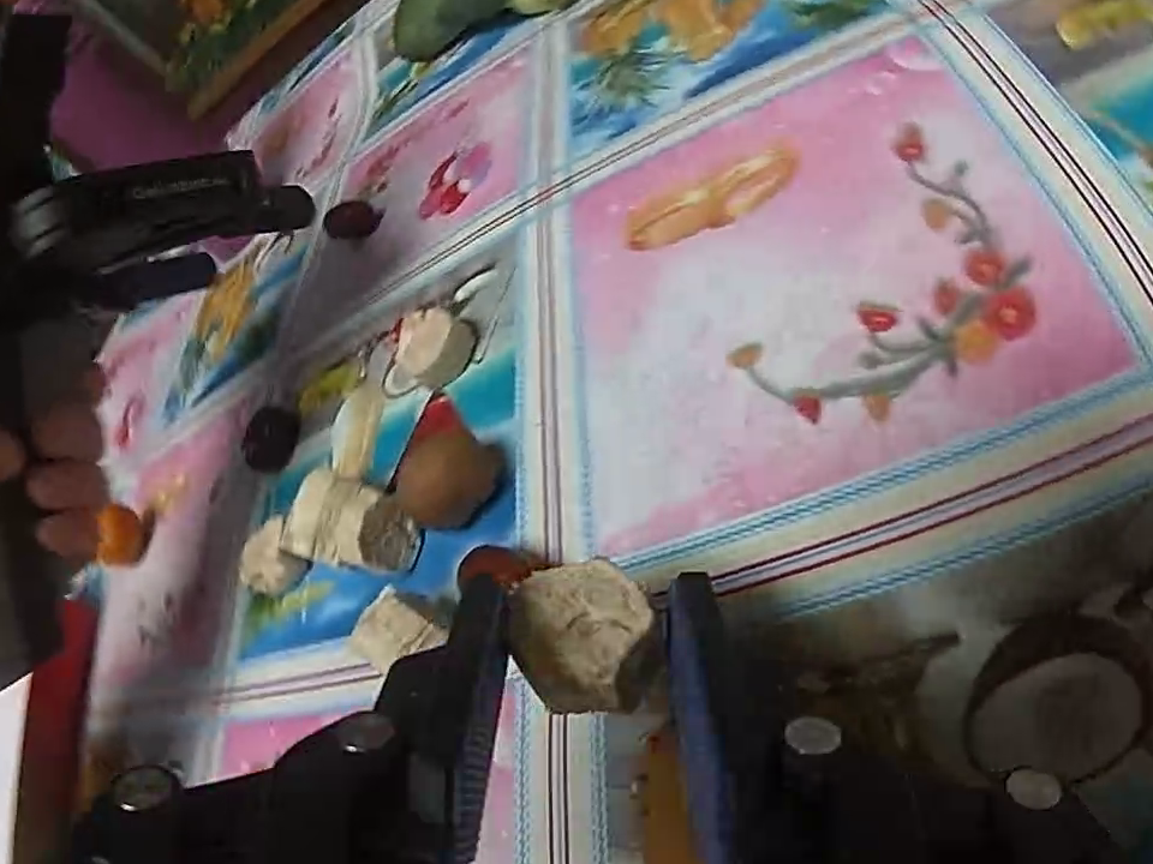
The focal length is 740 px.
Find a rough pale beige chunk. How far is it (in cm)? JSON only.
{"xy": [587, 647], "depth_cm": 11.1}
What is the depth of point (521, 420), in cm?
19.8
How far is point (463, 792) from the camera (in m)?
0.073
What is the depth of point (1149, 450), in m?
0.102
